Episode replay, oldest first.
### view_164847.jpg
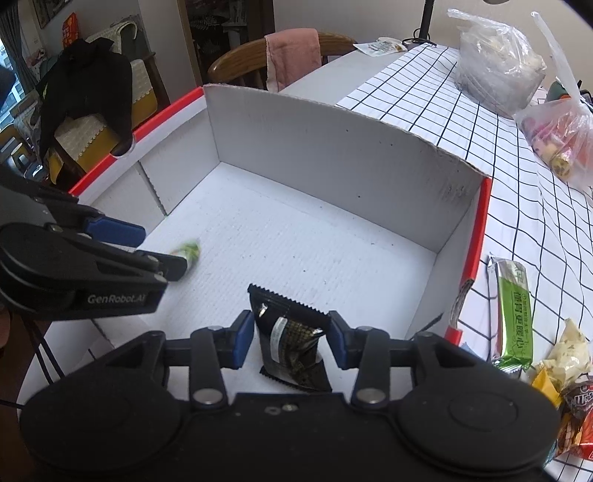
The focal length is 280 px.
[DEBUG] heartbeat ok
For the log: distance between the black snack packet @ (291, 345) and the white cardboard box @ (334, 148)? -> 17.3 centimeters.
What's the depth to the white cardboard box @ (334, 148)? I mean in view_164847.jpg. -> 23.0 centimeters.
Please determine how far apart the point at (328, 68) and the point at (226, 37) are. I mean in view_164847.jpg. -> 295.0 centimeters.
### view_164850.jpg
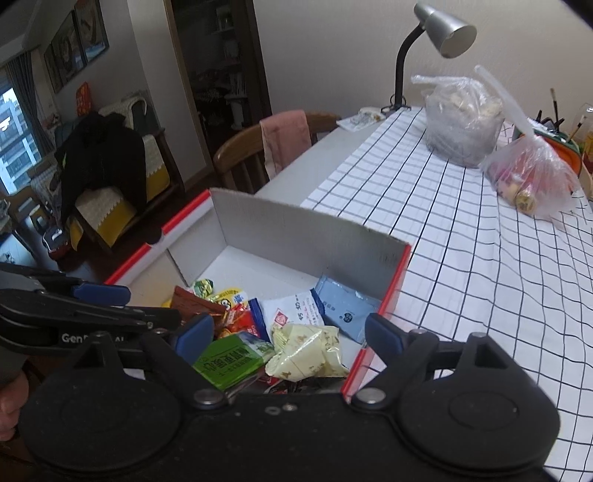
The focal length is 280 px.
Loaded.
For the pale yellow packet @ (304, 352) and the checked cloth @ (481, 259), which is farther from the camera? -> The checked cloth.
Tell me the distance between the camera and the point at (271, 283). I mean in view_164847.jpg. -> 24.4 centimeters.
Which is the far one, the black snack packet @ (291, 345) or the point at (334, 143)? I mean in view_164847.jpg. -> The point at (334, 143).
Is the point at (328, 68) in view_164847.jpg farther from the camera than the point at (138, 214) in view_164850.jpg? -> Nope.
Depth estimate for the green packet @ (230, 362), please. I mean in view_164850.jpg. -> 20.8 centimeters.
